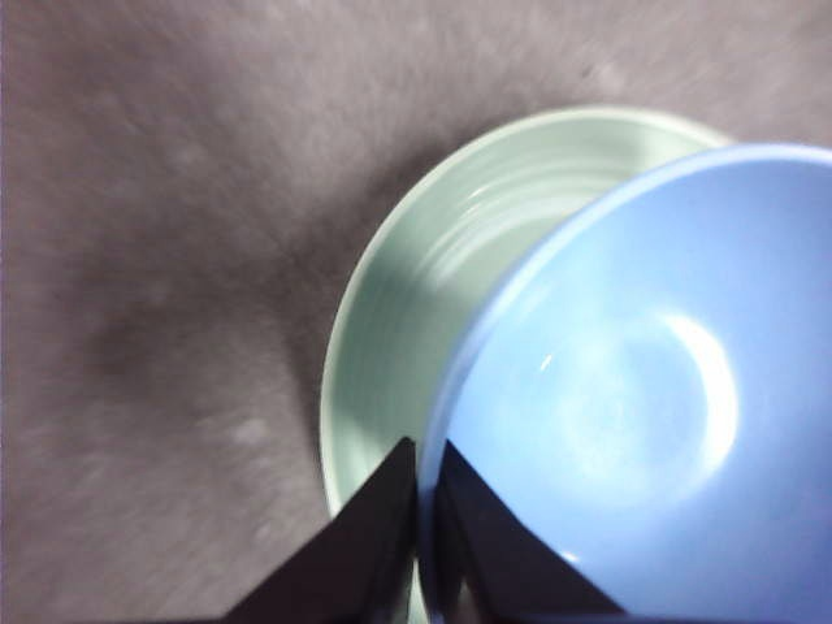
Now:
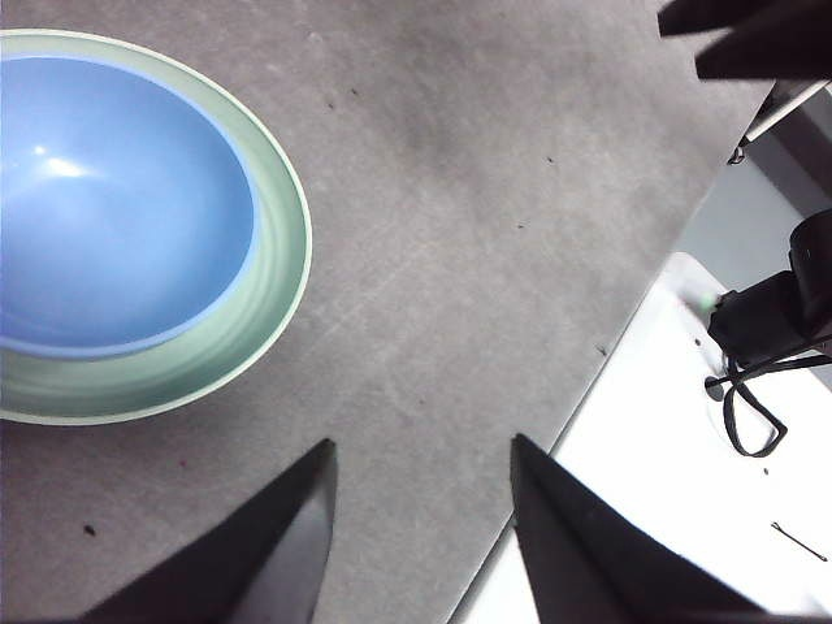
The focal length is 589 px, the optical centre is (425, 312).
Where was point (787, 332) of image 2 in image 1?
out of view
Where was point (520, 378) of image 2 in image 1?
out of view
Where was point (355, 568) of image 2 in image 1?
out of view
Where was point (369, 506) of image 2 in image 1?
out of view
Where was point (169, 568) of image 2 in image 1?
on the gripper
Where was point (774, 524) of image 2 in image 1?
out of view
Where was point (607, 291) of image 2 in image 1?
out of view
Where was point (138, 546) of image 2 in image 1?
out of view
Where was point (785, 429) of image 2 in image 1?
out of view
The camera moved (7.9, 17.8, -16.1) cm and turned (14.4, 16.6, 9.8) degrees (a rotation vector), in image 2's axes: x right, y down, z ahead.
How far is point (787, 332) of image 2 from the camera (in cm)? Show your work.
Match in image 1: out of view, so can't triangulate
Depth: about 43.6 cm
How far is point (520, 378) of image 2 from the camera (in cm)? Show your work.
Match in image 1: out of view, so can't triangulate
Depth: about 37.6 cm
